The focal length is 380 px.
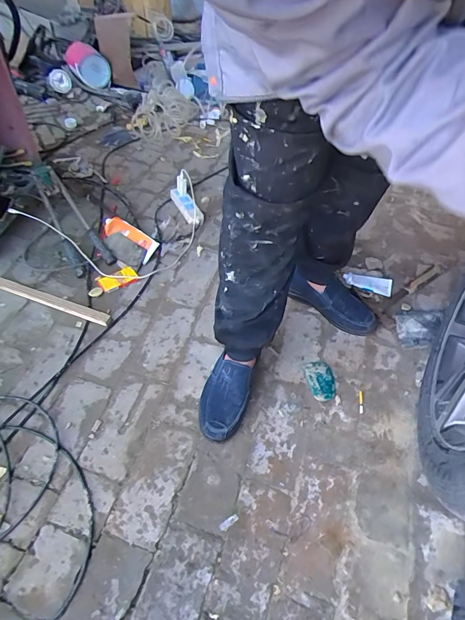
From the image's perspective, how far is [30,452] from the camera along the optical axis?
0.77 metres

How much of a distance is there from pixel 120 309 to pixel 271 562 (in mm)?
662

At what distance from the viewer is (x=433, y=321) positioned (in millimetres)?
1031

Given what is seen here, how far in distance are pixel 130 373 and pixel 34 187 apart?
63.2 centimetres

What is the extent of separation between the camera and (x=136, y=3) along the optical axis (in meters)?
1.74

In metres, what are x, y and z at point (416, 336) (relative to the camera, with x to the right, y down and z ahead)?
(0.485, 0.070, 1.007)

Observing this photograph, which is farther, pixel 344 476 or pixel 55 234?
pixel 55 234

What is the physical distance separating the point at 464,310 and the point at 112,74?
171.7 cm

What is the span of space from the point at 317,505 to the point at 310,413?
19.1cm

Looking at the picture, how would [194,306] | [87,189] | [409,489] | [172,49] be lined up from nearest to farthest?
[409,489], [194,306], [87,189], [172,49]

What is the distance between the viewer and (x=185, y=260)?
1149mm

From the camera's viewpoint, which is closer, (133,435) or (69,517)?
(69,517)

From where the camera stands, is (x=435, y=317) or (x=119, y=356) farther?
(x=435, y=317)

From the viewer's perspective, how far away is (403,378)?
94.5 centimetres

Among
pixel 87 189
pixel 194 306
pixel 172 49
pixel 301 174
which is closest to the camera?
pixel 301 174

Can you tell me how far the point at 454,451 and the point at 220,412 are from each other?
1.424 ft

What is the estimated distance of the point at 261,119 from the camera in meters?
0.50

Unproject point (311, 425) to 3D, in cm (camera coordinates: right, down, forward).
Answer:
(17.9, 26.1, 86.3)

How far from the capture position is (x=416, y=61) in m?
0.28

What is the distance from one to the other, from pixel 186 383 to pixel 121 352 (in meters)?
0.18

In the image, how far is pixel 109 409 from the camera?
2.770 ft

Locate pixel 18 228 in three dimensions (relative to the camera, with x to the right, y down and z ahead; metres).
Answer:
(-0.580, -0.220, 1.033)

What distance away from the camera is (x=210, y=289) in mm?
1091
